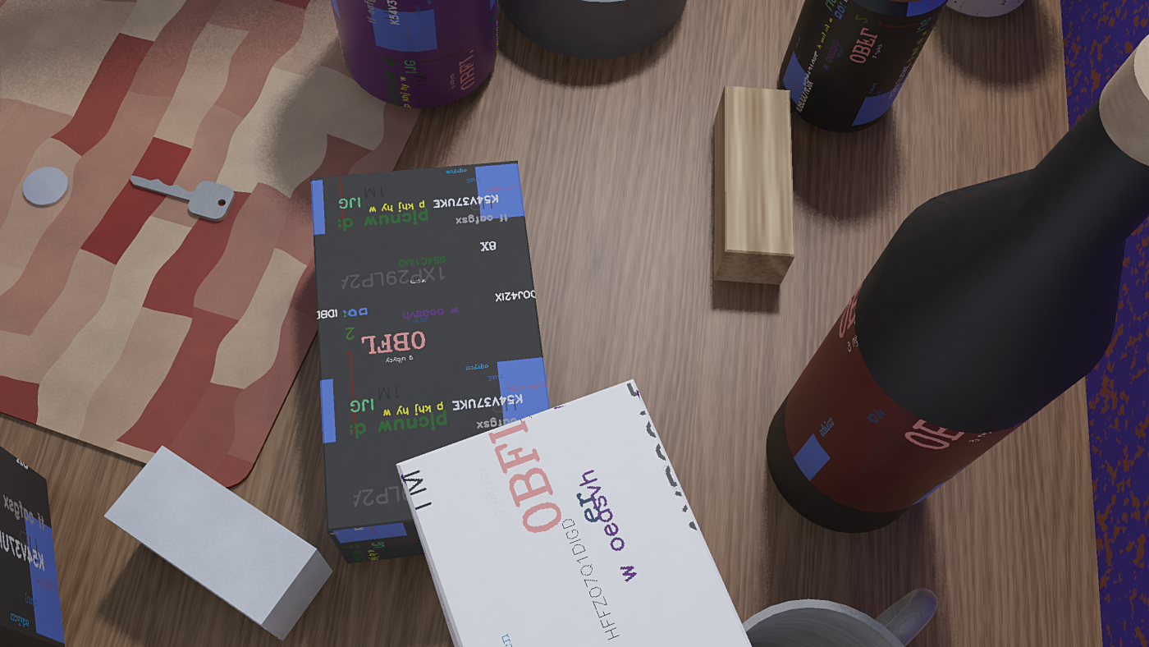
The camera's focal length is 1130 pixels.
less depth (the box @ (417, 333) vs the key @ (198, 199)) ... the box
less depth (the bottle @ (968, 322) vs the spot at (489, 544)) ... the spot at (489, 544)
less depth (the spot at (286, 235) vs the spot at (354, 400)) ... the spot at (354, 400)
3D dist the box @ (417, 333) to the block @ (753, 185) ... 18.8 cm
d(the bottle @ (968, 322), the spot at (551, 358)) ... 24.7 cm
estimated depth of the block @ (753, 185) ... 55.7 cm
